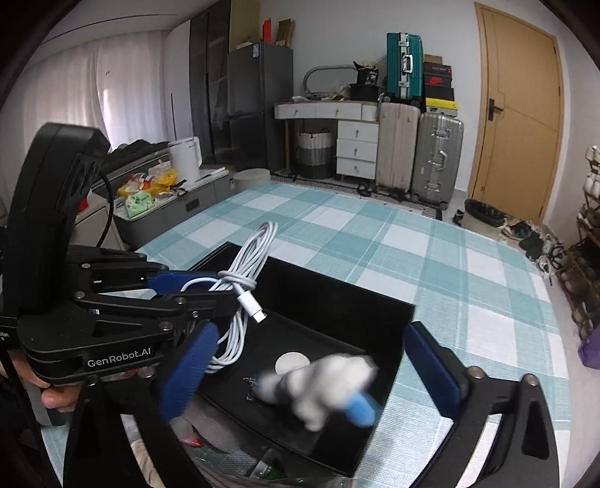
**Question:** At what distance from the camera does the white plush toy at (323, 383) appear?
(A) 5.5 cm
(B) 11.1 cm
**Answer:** (B)

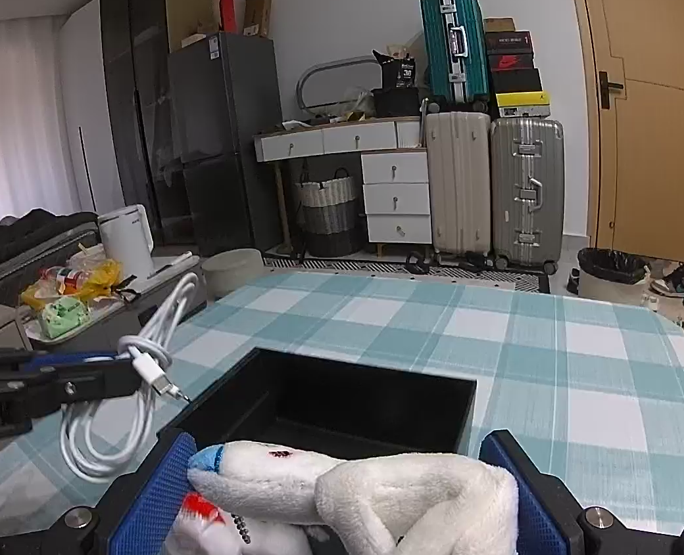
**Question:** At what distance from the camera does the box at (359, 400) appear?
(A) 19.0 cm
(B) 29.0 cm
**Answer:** (B)

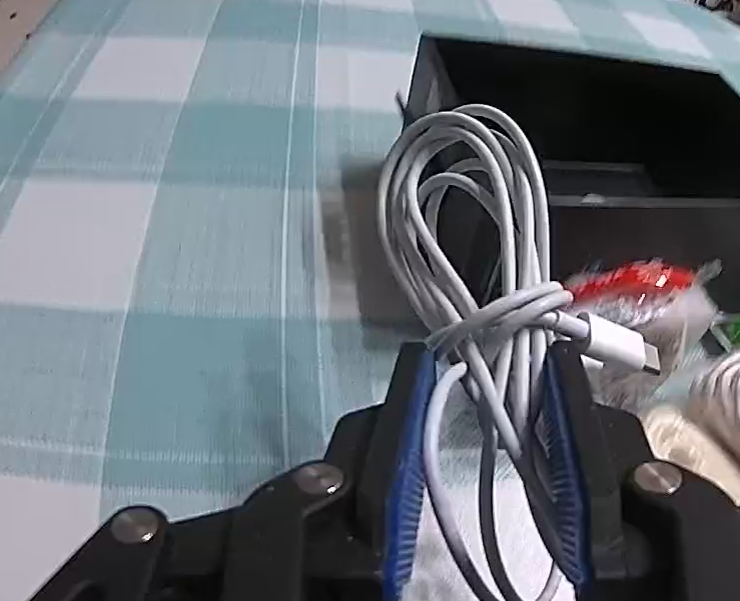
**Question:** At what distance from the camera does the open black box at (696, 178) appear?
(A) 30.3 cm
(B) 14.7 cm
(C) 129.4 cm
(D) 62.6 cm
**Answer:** (A)

